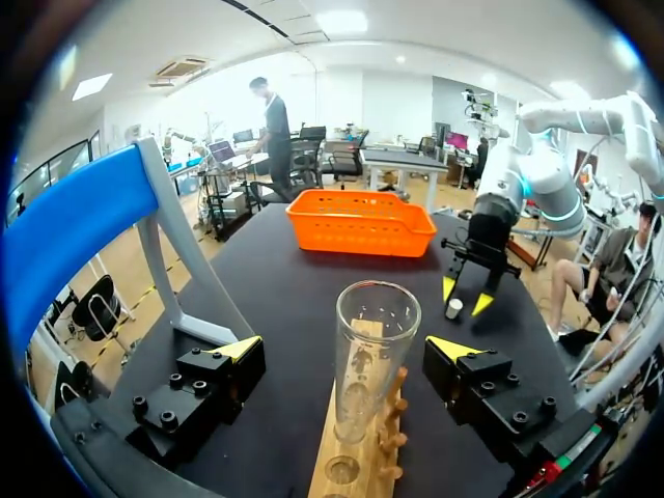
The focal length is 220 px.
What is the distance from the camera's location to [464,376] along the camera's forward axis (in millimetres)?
65

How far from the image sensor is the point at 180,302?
31.9 centimetres

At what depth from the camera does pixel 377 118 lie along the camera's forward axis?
13.664 ft

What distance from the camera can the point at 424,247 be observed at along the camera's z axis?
0.419 m

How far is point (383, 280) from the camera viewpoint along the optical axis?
0.383m

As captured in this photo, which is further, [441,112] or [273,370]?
[441,112]

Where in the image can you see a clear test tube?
[374, 358]

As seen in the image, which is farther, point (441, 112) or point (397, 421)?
point (441, 112)

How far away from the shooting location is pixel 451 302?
0.300 m

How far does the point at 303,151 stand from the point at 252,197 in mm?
869

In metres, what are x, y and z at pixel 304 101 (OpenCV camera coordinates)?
(-0.864, -3.612, 4.018)

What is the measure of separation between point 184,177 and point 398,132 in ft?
15.883

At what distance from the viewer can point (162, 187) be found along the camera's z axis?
13.6 cm

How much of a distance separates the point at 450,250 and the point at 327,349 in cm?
36.1

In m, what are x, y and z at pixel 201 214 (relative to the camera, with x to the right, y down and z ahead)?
(-1.803, -0.584, 2.371)

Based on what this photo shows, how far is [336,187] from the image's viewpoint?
3.171 metres

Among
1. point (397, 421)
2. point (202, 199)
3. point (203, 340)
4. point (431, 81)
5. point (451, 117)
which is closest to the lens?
point (397, 421)

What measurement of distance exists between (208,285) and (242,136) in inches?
236.17
